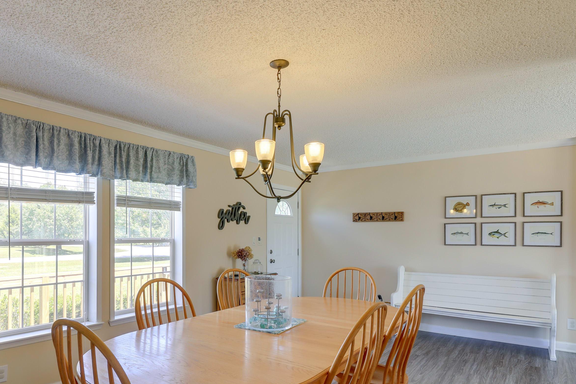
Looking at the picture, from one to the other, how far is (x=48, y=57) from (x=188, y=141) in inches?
80.5

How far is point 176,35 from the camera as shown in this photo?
6.92 ft

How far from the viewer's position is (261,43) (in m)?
2.24

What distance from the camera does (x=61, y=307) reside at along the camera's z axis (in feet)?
9.50

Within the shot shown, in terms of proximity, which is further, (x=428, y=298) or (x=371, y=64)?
(x=428, y=298)

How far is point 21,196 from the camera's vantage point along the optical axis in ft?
8.84

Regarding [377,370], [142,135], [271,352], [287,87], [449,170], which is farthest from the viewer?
[449,170]

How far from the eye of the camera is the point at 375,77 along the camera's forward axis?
283 centimetres

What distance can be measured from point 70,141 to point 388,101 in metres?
2.63

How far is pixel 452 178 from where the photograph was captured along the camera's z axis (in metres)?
5.36

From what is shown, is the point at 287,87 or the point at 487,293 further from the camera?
the point at 487,293

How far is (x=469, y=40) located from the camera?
238 centimetres

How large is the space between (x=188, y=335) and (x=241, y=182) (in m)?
3.16

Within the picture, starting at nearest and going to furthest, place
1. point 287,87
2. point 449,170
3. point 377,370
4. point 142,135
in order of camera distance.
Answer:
point 377,370
point 287,87
point 142,135
point 449,170

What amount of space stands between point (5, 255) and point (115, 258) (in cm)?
92

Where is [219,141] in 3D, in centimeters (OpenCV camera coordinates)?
(-81, -56, 443)

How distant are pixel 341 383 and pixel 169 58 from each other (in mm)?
2025

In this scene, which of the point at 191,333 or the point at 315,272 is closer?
the point at 191,333

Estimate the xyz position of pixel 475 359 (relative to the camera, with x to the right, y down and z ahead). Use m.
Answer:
(1.91, 1.77, 4.15)

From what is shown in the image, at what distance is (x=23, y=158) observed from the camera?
2.66 metres

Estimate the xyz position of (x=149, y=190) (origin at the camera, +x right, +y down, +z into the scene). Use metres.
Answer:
(-1.43, -0.01, 3.77)

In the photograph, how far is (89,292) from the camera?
10.2ft

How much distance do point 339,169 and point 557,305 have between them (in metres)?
3.14
